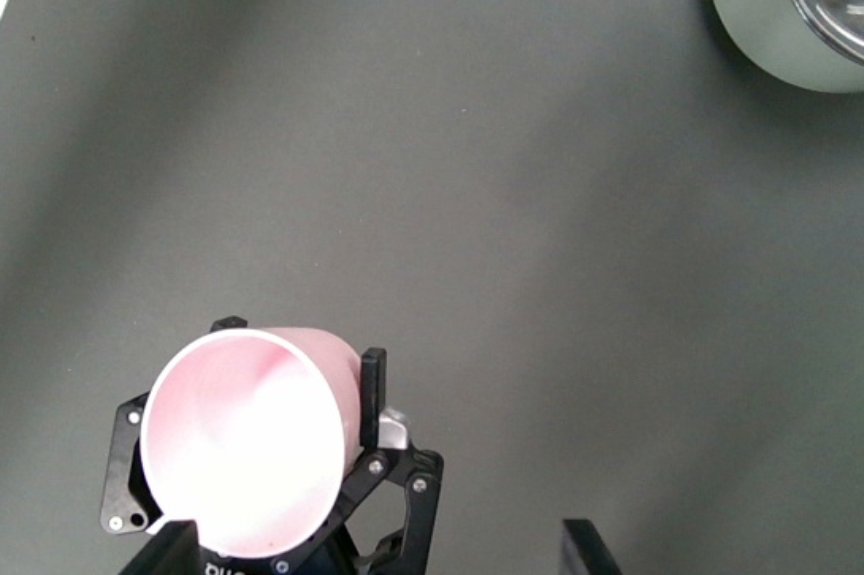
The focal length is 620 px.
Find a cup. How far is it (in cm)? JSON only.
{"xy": [249, 441], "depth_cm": 25.4}
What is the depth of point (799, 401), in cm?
62.2
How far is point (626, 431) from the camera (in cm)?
64.5
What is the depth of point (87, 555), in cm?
75.5
